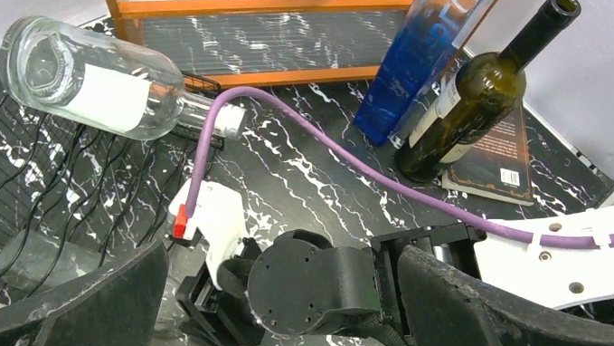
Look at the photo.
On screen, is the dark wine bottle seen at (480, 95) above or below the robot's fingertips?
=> above
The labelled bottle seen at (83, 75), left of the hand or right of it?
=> left
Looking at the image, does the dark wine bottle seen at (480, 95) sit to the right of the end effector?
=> yes
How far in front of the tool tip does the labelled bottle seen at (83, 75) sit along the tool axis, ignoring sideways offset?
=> 10.0 inches
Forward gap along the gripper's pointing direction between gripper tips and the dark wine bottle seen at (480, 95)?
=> 10.7 inches
